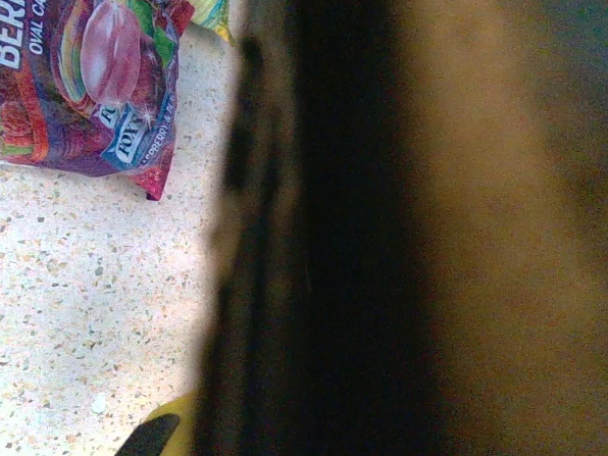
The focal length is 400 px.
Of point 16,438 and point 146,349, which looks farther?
point 146,349

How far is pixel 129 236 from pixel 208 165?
77mm

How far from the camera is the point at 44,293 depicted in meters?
0.196

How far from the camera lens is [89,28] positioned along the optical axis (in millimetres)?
184

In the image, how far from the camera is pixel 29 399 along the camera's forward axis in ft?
0.616

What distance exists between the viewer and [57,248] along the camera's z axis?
0.202 metres

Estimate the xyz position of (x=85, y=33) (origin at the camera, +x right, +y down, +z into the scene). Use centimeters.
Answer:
(-10.1, -9.0, 18.3)

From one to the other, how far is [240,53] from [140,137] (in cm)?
13.9

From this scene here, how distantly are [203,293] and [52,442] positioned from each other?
0.112 metres

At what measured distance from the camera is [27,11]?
0.161m

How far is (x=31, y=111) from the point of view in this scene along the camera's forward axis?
6.54 inches

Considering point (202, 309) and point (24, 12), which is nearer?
point (24, 12)

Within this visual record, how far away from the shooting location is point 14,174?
0.623ft

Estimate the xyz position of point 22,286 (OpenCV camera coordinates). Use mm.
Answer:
(-135, 28, 189)

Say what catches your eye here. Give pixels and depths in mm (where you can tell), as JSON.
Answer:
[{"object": "colourful candy bag", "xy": [82, 77], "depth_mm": 183}, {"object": "dark cardboard", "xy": [388, 250]}]

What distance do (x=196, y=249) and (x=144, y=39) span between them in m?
0.129

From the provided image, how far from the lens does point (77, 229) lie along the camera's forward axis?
0.688 ft
